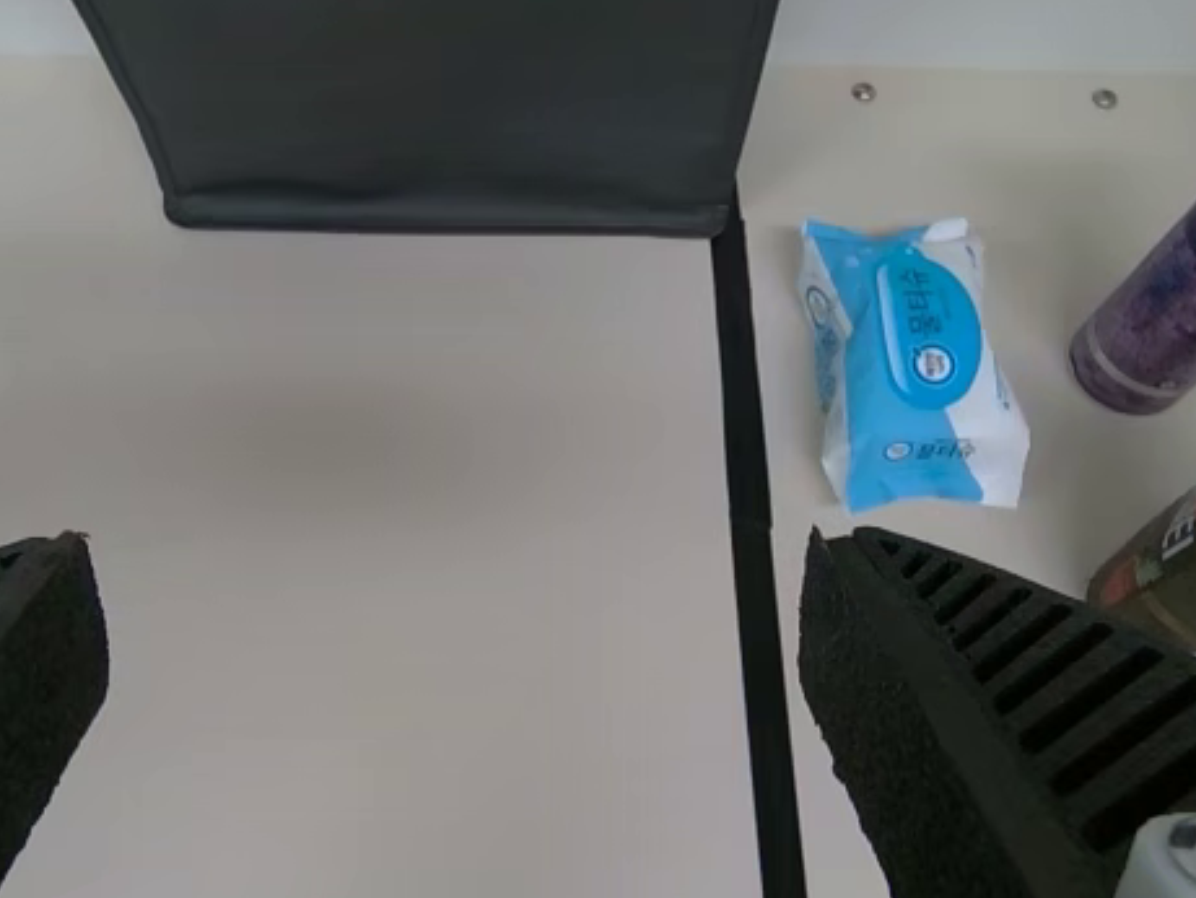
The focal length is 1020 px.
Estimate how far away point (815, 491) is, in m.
0.48
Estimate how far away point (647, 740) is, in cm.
43.2
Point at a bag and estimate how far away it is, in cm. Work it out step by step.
Location: (406, 53)
Edge pixels: (105, 54), (761, 54)
Span in the image = 761 - 105 = 656 px
Actual span ~ 28.8 cm
Depth = focal length * actual span / span in the image = 1020 * 28.8 / 656 = 44.8 cm
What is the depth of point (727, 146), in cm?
49.1
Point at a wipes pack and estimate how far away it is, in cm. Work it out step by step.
Location: (924, 419)
Edge pixels: (819, 376), (992, 354)
Span in the image = sqrt((992 - 819)**2 + (376 - 354)**2) = 174 px
Actual span ~ 7.5 cm
Depth = focal length * actual span / span in the image = 1020 * 7.5 / 174 = 44.0 cm
